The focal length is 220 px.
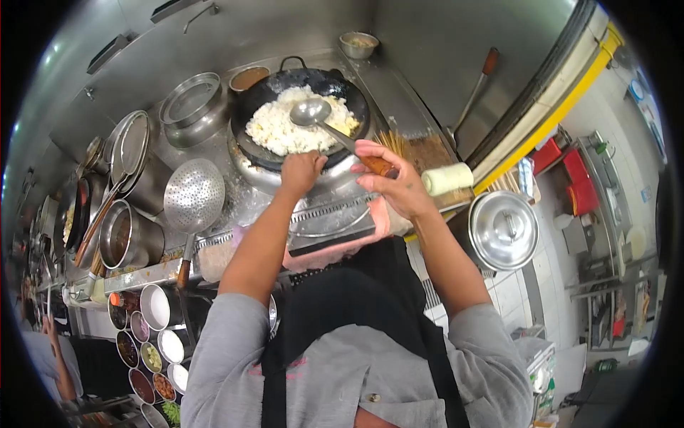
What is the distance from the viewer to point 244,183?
2.328 feet

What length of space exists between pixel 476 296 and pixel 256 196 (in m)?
0.684

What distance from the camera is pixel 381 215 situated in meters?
0.622

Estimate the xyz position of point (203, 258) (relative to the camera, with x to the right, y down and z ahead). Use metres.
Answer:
(-0.406, 0.119, 0.567)

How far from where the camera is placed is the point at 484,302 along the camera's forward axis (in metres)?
0.321

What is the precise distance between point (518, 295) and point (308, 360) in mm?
1906

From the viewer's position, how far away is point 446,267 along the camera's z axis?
1.102 ft

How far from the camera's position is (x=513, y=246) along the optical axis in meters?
0.719

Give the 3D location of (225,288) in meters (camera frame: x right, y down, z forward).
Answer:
(-0.185, 0.114, 0.314)

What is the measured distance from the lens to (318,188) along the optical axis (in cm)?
67.1

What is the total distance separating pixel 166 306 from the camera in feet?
1.533

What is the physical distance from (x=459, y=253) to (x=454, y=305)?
4.20 inches

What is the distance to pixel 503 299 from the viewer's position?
1.259 meters

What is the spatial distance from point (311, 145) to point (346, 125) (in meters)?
0.125

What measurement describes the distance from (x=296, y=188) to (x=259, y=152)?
22.9 centimetres

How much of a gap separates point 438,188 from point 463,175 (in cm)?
11.6

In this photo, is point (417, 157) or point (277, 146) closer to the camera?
point (277, 146)

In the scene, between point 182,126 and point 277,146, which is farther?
point 182,126

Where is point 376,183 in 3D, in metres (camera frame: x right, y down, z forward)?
(0.056, -0.051, 0.311)

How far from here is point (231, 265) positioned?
333 millimetres
